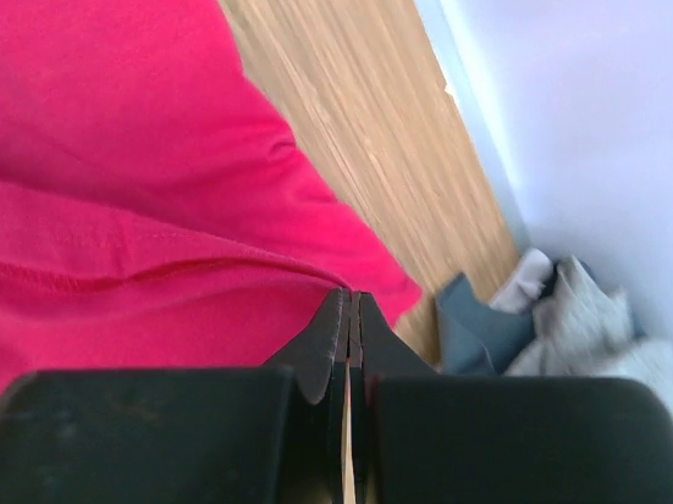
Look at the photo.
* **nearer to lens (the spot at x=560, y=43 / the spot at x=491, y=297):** spot at x=560, y=43
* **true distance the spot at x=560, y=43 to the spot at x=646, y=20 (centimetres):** 5.1
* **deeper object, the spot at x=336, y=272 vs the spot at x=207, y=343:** spot at x=336, y=272
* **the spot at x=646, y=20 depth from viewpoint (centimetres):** 25.1
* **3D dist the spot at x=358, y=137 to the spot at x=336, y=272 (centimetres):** 8.6
